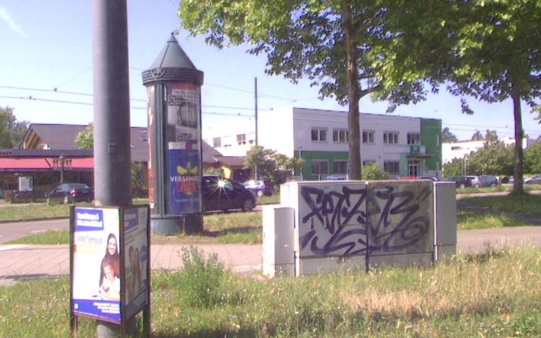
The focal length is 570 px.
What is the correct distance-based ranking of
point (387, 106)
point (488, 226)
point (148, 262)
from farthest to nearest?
point (387, 106)
point (488, 226)
point (148, 262)

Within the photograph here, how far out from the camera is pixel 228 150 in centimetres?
7675

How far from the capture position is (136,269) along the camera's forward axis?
468 centimetres

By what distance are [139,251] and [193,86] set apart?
1133cm

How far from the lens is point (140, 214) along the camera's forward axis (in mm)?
4833

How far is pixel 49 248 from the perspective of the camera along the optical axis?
43.7 feet

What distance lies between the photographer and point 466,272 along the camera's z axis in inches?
317

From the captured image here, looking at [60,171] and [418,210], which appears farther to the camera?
[60,171]

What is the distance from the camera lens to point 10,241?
14.7m

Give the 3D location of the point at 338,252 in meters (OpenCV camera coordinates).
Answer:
(1.03, 1.22, 8.66)

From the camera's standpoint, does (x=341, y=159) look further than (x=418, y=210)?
Yes

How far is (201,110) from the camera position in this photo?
635 inches

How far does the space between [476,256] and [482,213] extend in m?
11.8

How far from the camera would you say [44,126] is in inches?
2316

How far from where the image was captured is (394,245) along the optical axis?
29.4 ft

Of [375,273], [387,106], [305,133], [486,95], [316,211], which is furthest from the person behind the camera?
[305,133]

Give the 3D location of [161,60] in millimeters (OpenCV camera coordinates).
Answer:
(-2959, -2822, 15456)

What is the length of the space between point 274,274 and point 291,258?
1.17ft

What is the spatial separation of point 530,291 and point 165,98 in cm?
1081

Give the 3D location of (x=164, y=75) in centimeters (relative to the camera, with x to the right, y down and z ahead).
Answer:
(-283, -241, 1522)

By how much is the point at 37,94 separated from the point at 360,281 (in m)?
23.9

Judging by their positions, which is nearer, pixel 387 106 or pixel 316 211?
pixel 316 211

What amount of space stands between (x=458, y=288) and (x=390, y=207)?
2252mm
